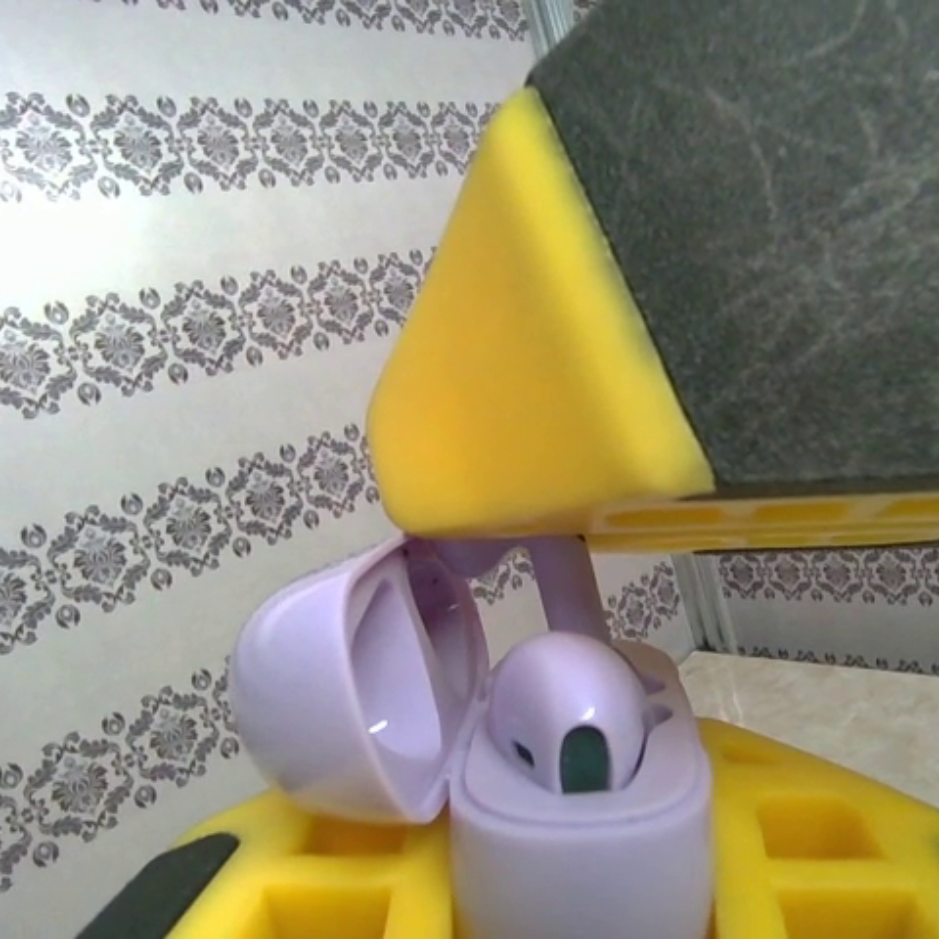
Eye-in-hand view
Which direction, right or left, gets the lid over to the earbud? right
Would the robot find the earbud narrow enough for its fingers, which open to 1 in? (Y/N) Y
